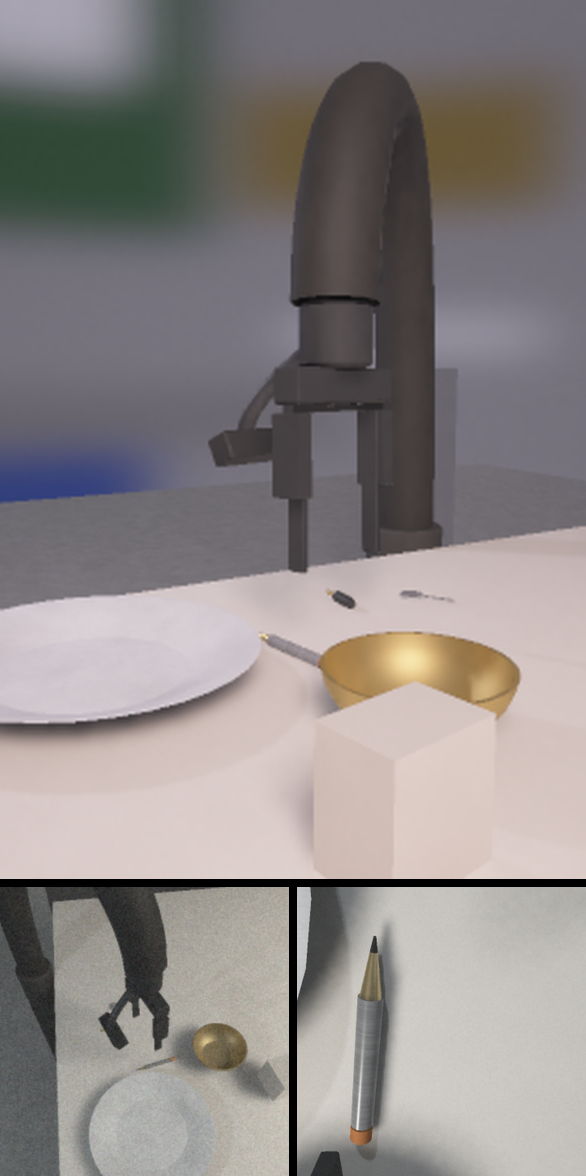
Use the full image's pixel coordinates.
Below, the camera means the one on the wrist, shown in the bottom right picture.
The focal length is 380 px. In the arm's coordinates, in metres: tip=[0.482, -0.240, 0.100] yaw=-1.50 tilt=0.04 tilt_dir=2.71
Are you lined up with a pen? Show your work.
Pen: pixel (366, 1050)
Where the gripper would land: (493, 1055)
Offset right in the picture ≈ -0.049 m
Offset up in the picture ≈ 0.007 m
Picture right, in the arm's axes = (cos(yaw), sin(yaw)) = (cos(-1.50), sin(-1.50)) = (0.071, -0.997)
Picture up, in the arm's axes = (-sin(yaw), cos(yaw)) = (0.997, 0.071)
Move = offset right · picture right + offset up · picture up = -0.049 · (0.071, -0.997) + 0.007 · (0.997, 0.071) = (0.004, 0.049) m
Target = tip + move = (0.482, -0.240) + (0.004, 0.049) = (0.486, -0.191) m
Length of the move = √(0.004² + 0.049²) = 0.049 m
Lined up (within 0.02 m)? 0.049 ≥ 0.02, so no
